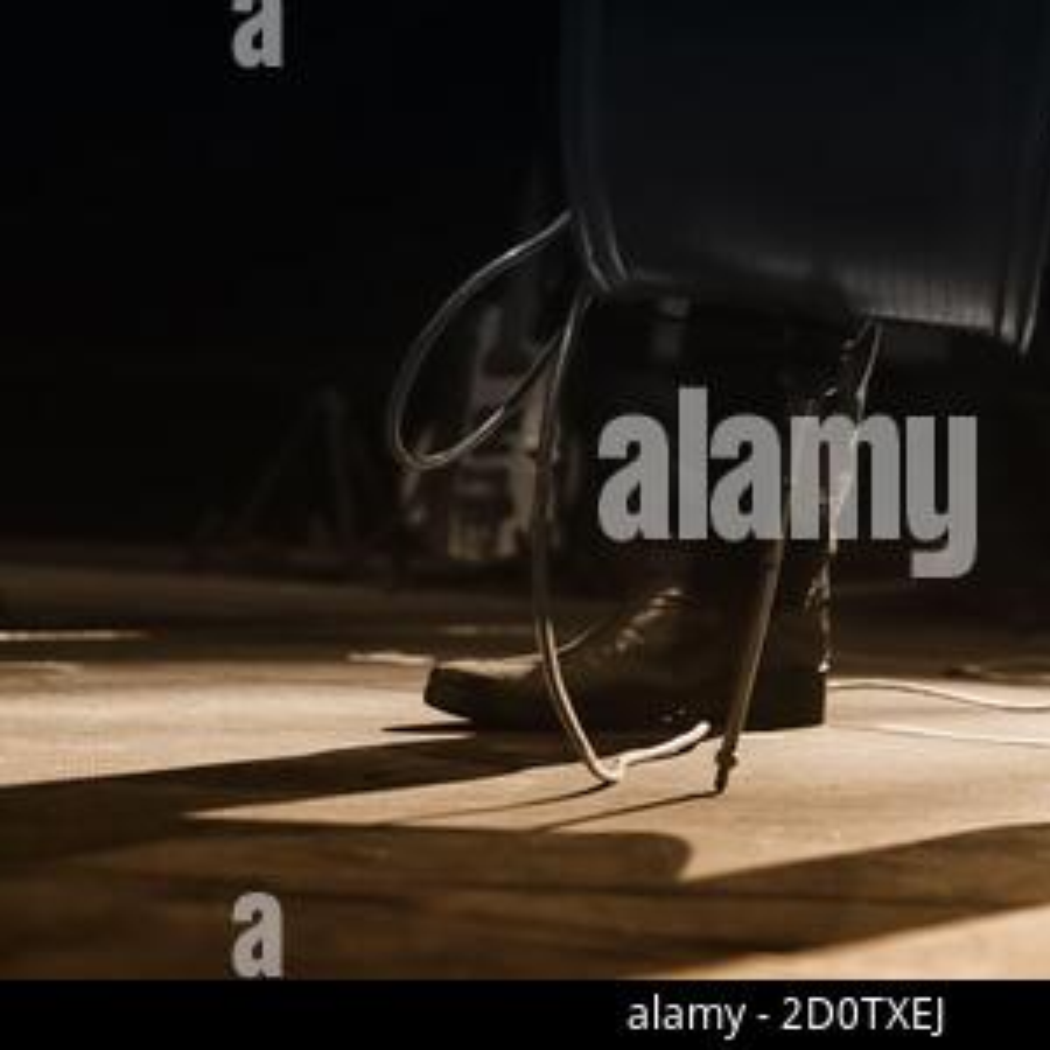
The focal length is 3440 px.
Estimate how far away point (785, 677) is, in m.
2.479
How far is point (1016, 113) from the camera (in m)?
1.993
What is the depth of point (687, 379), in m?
2.459
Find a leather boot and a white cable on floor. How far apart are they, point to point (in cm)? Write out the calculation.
Leather boot: pixel (691, 600), depth ≈ 244.6 cm
White cable on floor: pixel (978, 698), depth ≈ 283.8 cm
Offset across the image ≈ 24.3 cm
Depth offset = 283.8 − 244.6 = 39.2 cm
Straight-line distance = √(offset across the image² + depth offset²) = √(24.3² + 39.2²) = 46.1 cm
